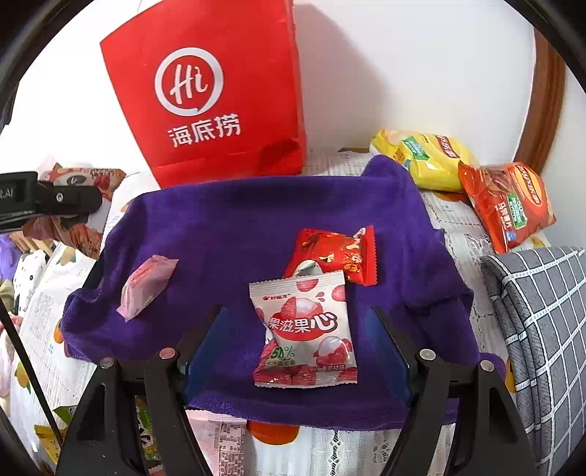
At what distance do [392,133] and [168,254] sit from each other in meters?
0.314

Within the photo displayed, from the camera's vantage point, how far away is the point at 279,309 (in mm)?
145

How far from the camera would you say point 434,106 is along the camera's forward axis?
0.265 m

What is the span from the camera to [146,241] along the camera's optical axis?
0.740 feet

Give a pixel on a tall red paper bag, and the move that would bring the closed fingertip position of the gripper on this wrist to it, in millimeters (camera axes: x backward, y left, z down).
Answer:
[216, 95], offset (-56, 86, -198)

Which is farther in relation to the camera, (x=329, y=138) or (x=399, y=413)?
(x=329, y=138)

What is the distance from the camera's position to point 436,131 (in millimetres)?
301

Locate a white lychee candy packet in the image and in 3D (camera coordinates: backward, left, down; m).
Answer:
(306, 330), at (-0.133, -0.006, 0.050)

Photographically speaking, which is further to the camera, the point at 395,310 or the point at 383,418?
the point at 395,310

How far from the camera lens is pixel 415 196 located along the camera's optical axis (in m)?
0.186

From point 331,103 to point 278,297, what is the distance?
0.300 meters

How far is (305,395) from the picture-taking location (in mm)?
118

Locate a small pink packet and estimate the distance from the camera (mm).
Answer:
[147,286], 162 mm

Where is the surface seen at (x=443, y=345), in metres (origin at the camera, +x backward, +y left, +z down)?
(-0.112, -0.093, 0.061)

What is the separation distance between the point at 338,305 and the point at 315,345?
0.110ft

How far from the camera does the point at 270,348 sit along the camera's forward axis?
13.3 cm

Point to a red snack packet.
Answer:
(335, 255)

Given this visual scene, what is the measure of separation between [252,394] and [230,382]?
17mm

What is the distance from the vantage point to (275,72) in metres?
0.170

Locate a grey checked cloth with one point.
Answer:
(542, 330)

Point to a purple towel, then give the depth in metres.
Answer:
(238, 227), 0.222 metres

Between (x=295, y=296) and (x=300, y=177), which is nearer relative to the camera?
(x=295, y=296)

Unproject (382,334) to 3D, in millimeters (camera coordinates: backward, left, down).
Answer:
(-90, -38, 38)
